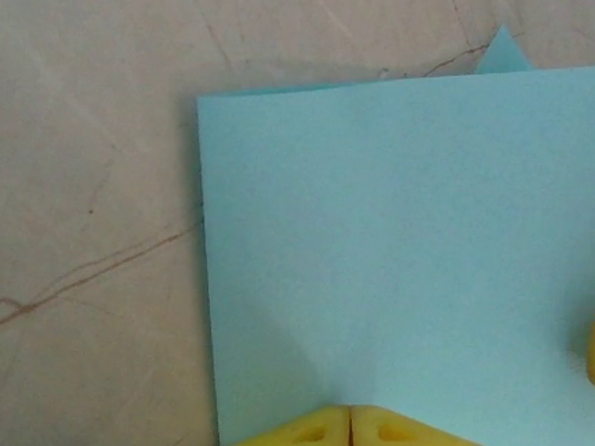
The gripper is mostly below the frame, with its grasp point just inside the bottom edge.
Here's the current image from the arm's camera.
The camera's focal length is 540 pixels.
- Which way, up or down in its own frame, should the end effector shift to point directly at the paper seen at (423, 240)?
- Up
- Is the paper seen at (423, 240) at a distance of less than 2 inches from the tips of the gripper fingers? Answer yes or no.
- Yes
